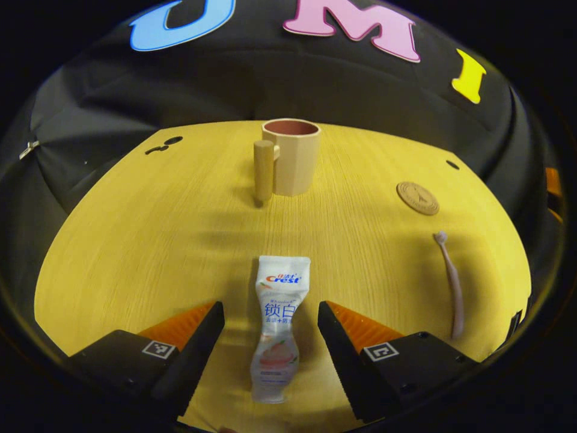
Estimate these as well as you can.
Can you tell how far pixel x=205, y=331 is from the camera?
a. 9.4 centimetres b. 5.3 centimetres
a. 9.4 centimetres
Is it the case that pixel x=232, y=207 is closer to the camera than pixel x=177, y=102?
a. No b. Yes
b. Yes
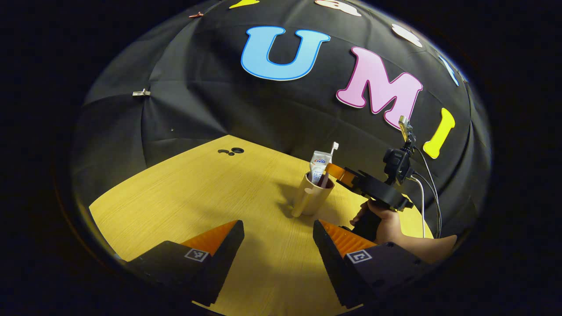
Can you tell how far pixel x=347, y=199 is from the camera?
a. 27.0 centimetres b. 42.1 centimetres c. 17.3 centimetres
b. 42.1 centimetres
Is it the case that pixel x=263, y=247 is closer to the camera than pixel x=341, y=155?
a. Yes b. No
a. Yes
